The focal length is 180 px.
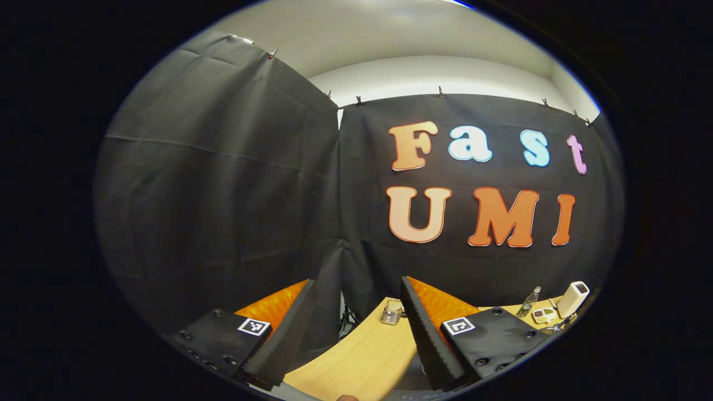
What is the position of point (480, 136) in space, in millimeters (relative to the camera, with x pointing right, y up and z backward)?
(646, 388, -698)

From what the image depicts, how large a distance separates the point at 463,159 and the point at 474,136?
16.7cm

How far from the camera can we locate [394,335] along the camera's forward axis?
0.491 meters

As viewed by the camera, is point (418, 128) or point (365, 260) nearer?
point (418, 128)

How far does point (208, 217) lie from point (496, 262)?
3.804ft

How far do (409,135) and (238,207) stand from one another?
93.1 cm

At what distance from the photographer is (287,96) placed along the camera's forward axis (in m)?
0.645

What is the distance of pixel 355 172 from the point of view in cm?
110.9

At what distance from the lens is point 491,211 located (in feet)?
2.160

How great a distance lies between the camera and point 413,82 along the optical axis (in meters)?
1.271

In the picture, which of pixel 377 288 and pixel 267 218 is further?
pixel 377 288

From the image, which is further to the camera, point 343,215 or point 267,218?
point 343,215

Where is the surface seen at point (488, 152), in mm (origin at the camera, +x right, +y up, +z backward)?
(659, 282, -678)

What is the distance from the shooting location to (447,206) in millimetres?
791

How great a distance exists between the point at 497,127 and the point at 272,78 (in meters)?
1.128

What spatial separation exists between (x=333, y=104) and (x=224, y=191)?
3.376 feet

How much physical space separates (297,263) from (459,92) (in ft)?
4.940

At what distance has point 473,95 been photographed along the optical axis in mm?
710

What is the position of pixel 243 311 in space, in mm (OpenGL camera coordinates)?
(-72, -79, -77)

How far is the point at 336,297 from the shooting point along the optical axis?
3.019 ft

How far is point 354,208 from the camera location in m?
1.092

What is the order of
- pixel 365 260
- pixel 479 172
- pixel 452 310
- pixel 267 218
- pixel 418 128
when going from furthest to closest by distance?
pixel 365 260 > pixel 418 128 > pixel 479 172 > pixel 267 218 > pixel 452 310

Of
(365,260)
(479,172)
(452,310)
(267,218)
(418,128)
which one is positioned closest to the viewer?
(452,310)
